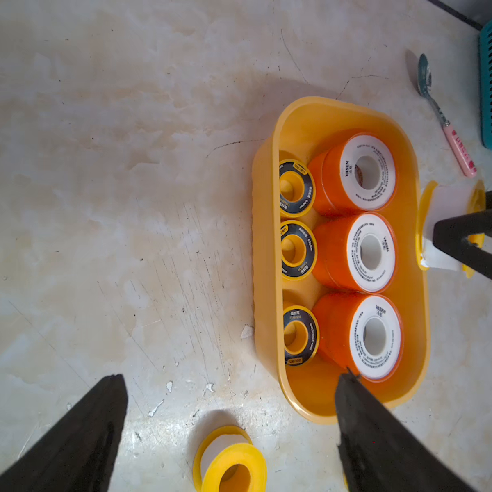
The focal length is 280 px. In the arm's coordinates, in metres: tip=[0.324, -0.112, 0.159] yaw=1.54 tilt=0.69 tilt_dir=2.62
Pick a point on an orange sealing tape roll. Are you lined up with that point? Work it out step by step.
Orange sealing tape roll: pixel (359, 320)
Where the gripper would land if lowered vertically: (160, 324)
Gap right in the picture ≈ 0.162 m
Gap up in the picture ≈ 0.000 m
Picture right, in the arm's axes = (cos(yaw), sin(yaw)) = (cos(1.54), sin(1.54)) = (0.031, 1.000)
Picture up, in the arm's axes = (-sin(yaw), cos(yaw)) = (-1.000, 0.031)
Move = gap right × picture right + gap up × picture up = 0.162 × (0.031, 1.000) + 0.000 × (-1.000, 0.031) = (0.005, 0.162) m
New position = tip + move = (0.324, -0.112) + (0.005, 0.162) = (0.329, 0.050) m
Distance to move = √(0.005² + 0.162²) = 0.162 m
Lined up (within 0.02 m)? 0.162 ≥ 0.02, so no
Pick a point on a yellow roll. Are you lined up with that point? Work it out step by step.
Yellow roll: pixel (231, 468)
Where the gripper would land if lowered vertically: (160, 324)
Gap right in the picture ≈ 0.058 m
Gap up in the picture ≈ -0.112 m
Picture right, in the arm's axes = (cos(yaw), sin(yaw)) = (cos(1.54), sin(1.54)) = (0.031, 1.000)
Picture up, in the arm's axes = (-sin(yaw), cos(yaw)) = (-1.000, 0.031)
Move = gap right × picture right + gap up × picture up = 0.058 × (0.031, 1.000) + (-0.112) × (-1.000, 0.031) = (0.114, 0.055) m
New position = tip + move = (0.324, -0.112) + (0.114, 0.055) = (0.438, -0.057) m
Distance to move = √(0.114² + 0.055²) = 0.127 m
Lined up (within 0.02 m)? 0.127 ≥ 0.02, so no
